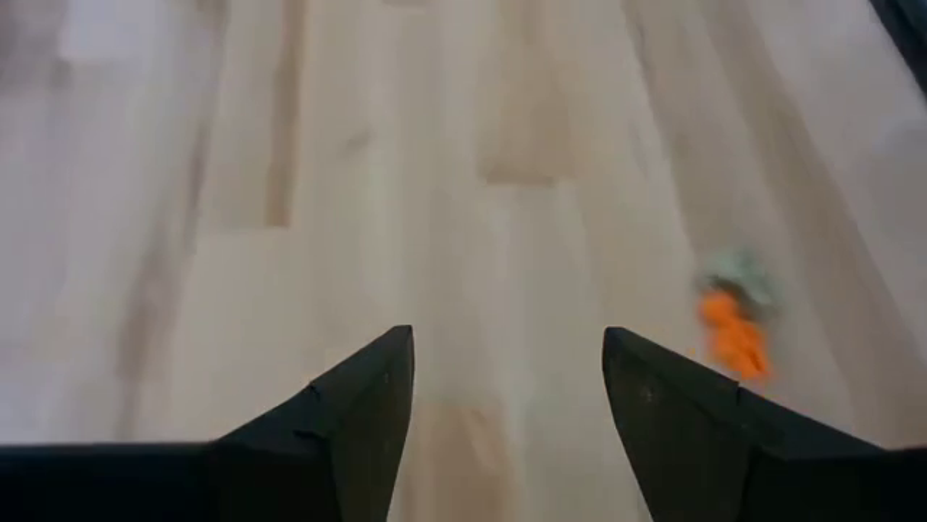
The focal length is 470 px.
How far left or right of the fingertips is the orange trinket at (735, 337)?
9.4 cm to the right, more or less.
How far does the hand have to reach forward to get level with the orange trinket at (735, 337)?
Approx. 6.6 cm.
